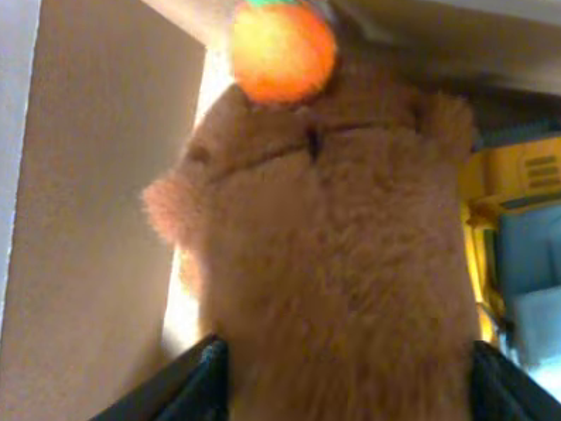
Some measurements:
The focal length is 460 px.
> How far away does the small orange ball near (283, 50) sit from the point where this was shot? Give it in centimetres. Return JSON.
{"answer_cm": 8.5}
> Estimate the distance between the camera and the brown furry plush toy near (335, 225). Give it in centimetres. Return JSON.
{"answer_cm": 8.4}
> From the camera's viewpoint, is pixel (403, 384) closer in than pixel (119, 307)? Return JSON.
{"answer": true}
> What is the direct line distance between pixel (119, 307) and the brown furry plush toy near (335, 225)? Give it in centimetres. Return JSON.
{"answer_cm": 9.3}
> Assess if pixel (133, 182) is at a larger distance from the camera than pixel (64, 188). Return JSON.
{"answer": true}
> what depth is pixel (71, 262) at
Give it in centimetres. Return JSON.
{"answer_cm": 12.0}
